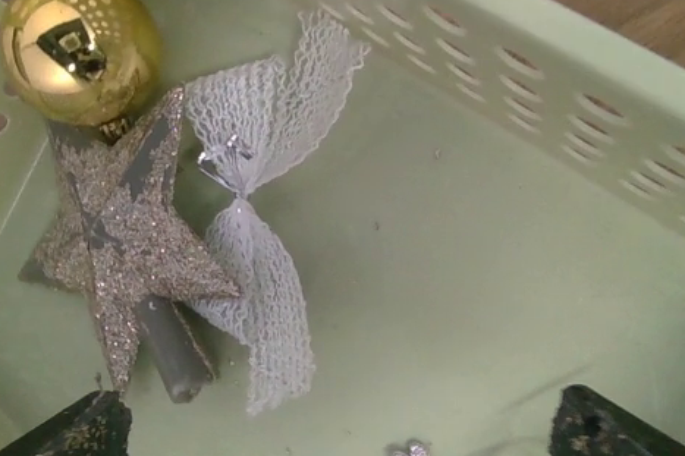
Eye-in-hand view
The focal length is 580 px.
Input: which direction does the silver glitter ornament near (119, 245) need to be dragged to reach the basket near (533, 211), right or left?
A) right
B) left
Output: A)
Input: Taking the basket near (533, 211) as reference, does the gold ball lie to the right or left of it in the picture?
A) left
B) right
Output: A)
Input: which way vertically in the image should the gripper go to move toward the gold ball, down or up?
A) up
B) down
Output: A)
Input: As seen in the frame, should the gold ball be carried up or down to reach the silver glitter ornament?
A) up
B) down
Output: B)
Input: Using the gold ball as the origin, is the basket near (533, 211) up or down along the image's vertical axis?
A) up
B) down
Output: B)
